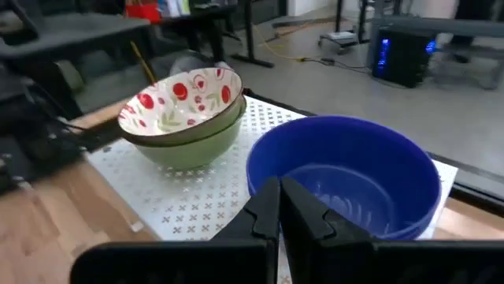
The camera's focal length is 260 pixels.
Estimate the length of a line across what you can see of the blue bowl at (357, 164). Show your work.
True span ≈ 12.2 cm
Edge pixels: (257, 140), (437, 200)
Apparent span = √((437 − 257)² + (200 − 140)²) = 190 px
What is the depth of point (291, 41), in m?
3.863
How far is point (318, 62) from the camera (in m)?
3.160
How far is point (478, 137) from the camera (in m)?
1.767
